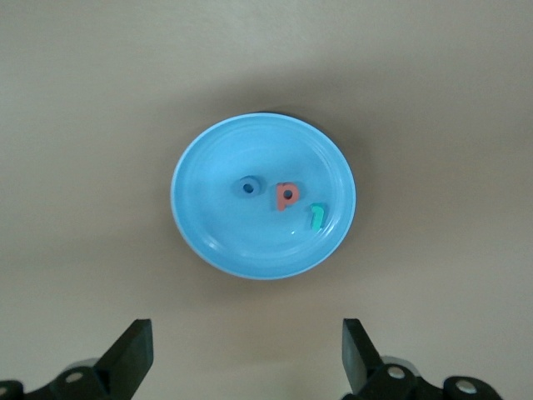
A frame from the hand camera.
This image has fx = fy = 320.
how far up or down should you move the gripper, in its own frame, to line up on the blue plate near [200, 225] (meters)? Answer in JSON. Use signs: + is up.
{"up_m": 0.019}
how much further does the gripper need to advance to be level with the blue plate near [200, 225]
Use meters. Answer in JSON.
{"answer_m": 0.208}
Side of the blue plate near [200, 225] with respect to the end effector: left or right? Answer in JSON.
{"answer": "left"}
